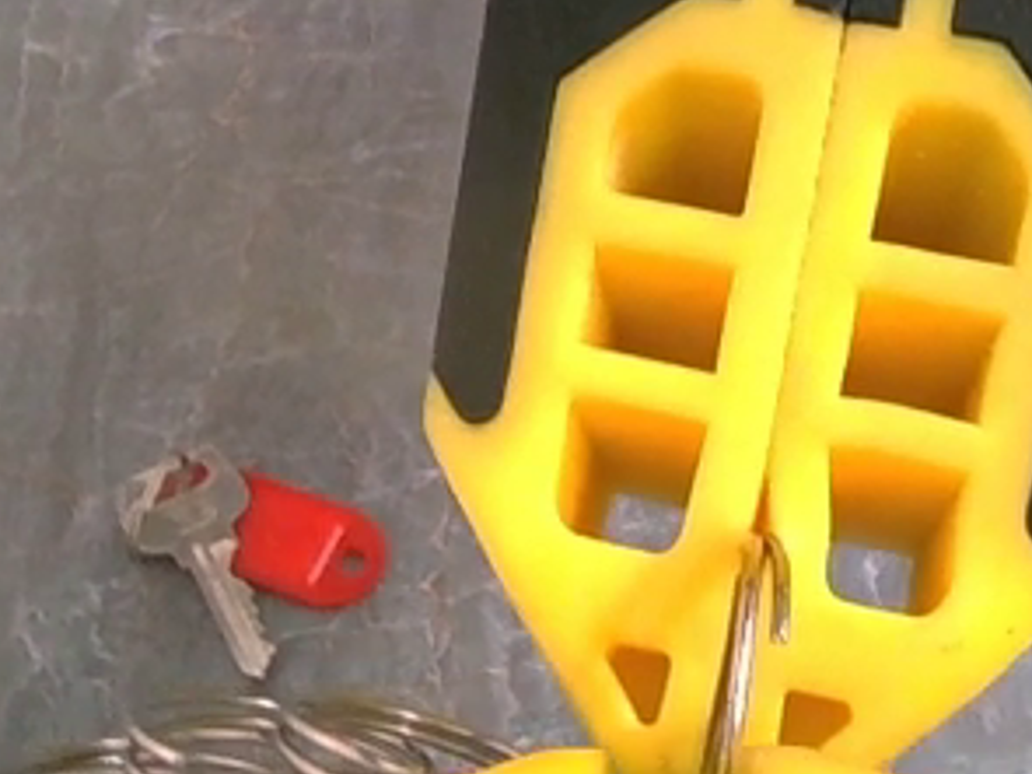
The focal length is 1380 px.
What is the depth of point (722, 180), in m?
0.109
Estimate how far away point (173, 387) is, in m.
0.304
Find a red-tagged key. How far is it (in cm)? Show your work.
Pixel: (309, 551)
Edges: (235, 522), (379, 578)
Size in pixels = √((379 - 235)² + (578 - 522)²) = 155 px
Real size ≈ 3.2 cm
Distance from the camera = focal length · real size / size in pixels = 1380 · 3.2 / 155 = 28.5 cm
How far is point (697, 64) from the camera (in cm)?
9.9
